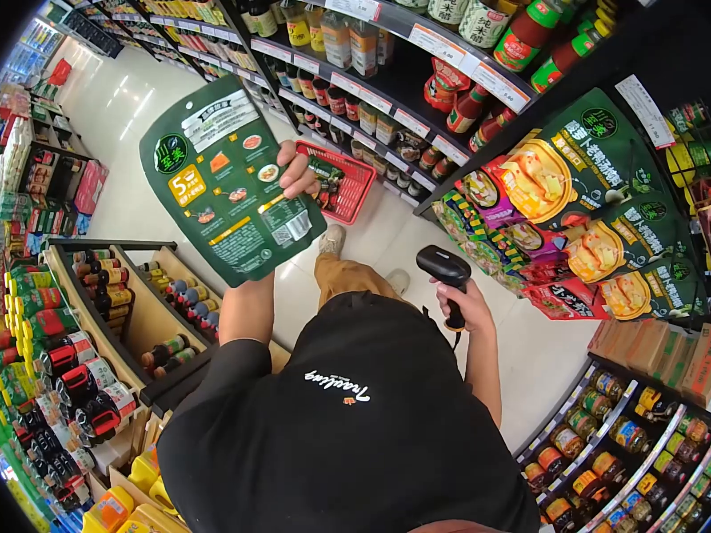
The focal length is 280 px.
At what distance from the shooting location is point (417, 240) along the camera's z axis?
1340 millimetres

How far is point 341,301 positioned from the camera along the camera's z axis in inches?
22.07

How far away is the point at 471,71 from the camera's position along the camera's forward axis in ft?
1.028

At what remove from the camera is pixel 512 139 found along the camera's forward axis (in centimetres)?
37.6

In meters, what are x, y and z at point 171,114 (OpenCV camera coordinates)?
(-0.224, -0.181, 0.237)

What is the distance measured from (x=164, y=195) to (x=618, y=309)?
814 millimetres

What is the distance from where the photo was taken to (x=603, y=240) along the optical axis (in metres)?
0.312

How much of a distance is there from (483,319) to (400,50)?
2.149 feet

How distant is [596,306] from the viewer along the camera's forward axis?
461 mm

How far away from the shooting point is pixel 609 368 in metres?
1.026

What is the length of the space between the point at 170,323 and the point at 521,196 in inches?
44.59

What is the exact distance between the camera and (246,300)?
1.233ft

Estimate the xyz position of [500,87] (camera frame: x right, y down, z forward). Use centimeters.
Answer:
(21.4, -27.1, 30.5)

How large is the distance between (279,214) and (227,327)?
18.6cm

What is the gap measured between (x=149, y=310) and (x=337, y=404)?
100.6 cm

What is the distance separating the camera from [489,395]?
1.341 feet

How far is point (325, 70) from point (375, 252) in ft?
2.960

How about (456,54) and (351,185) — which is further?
(351,185)

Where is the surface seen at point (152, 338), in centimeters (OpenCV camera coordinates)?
(-72.9, 25.3, 76.1)
